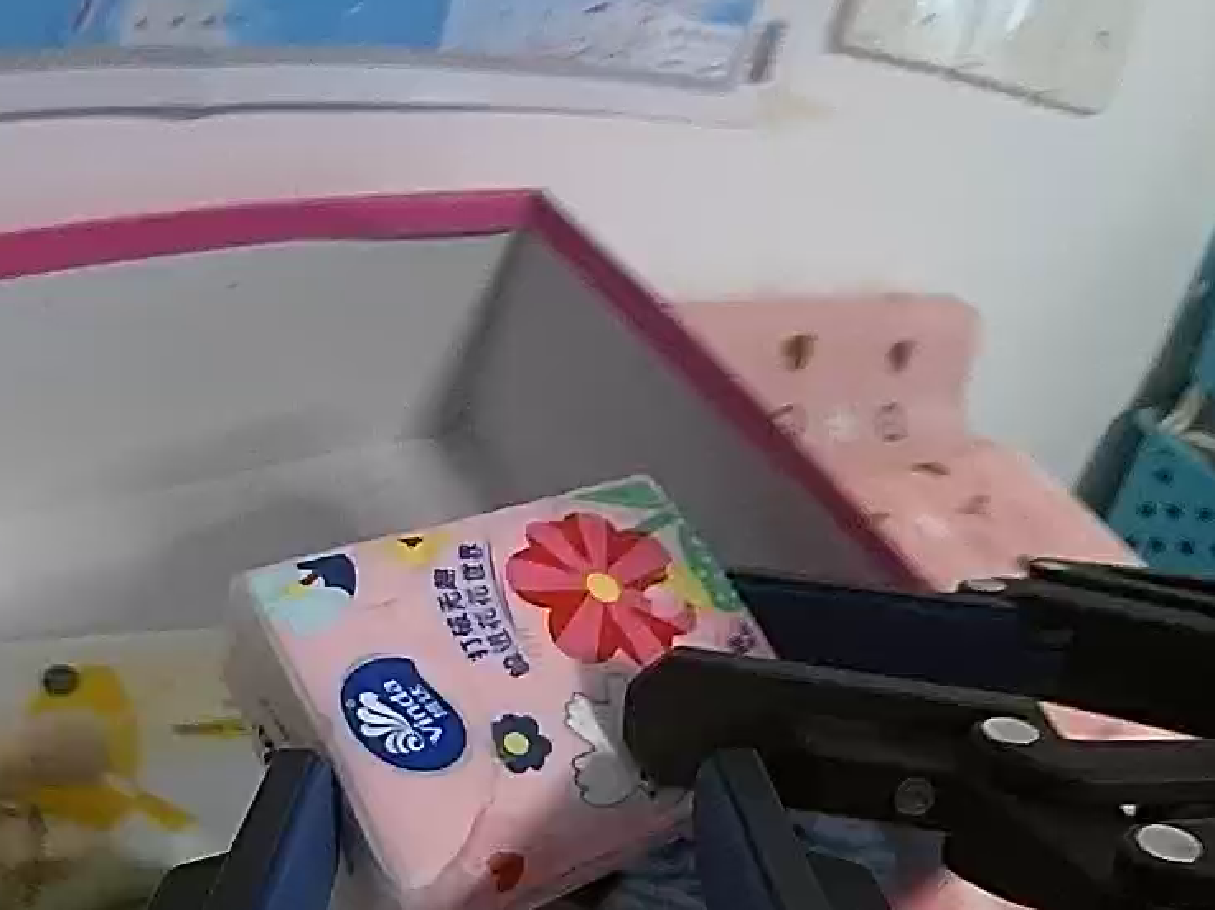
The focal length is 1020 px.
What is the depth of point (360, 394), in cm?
34.6
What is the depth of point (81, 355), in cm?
27.1
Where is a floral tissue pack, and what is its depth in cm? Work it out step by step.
Position in the image: (455, 666)
Endpoints: (433, 529), (598, 876)
Size in pixels = √((598 − 433)² + (876 − 529)²) = 384 px
True size ≈ 5.2 cm
Distance from the camera = focal length × true size / size in pixels = 1020 × 5.2 / 384 = 13.8 cm
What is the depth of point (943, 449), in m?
0.503
